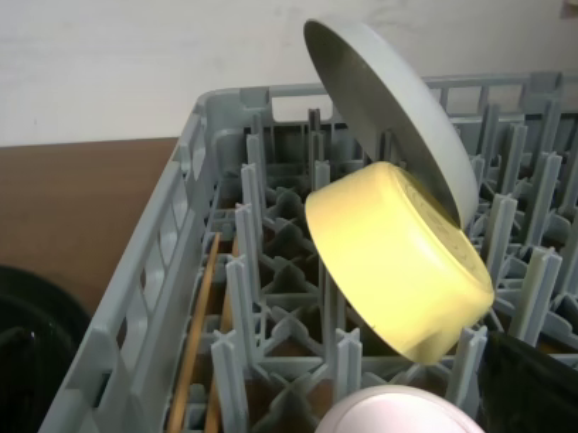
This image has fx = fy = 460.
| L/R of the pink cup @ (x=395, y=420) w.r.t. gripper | Right |
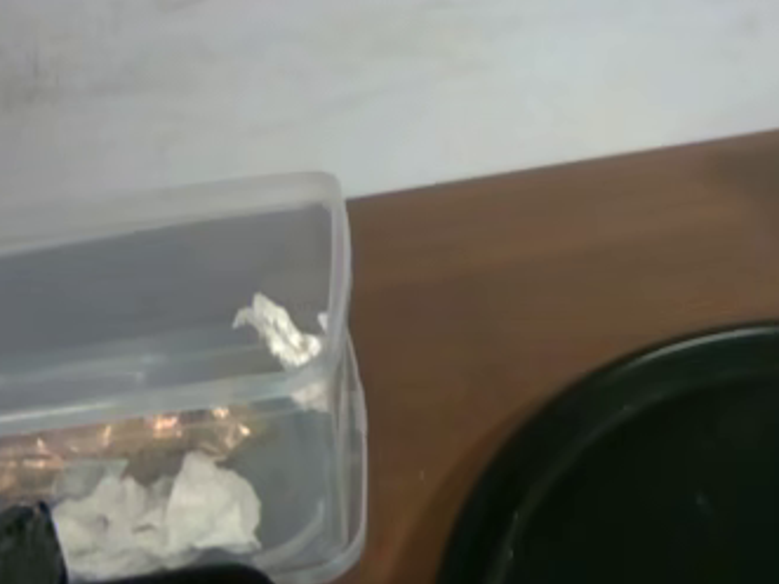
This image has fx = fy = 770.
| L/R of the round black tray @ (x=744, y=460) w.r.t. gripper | Right |
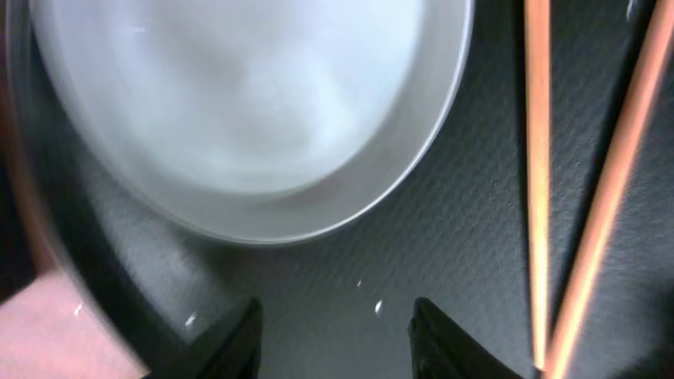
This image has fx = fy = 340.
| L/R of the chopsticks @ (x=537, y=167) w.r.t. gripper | Right |
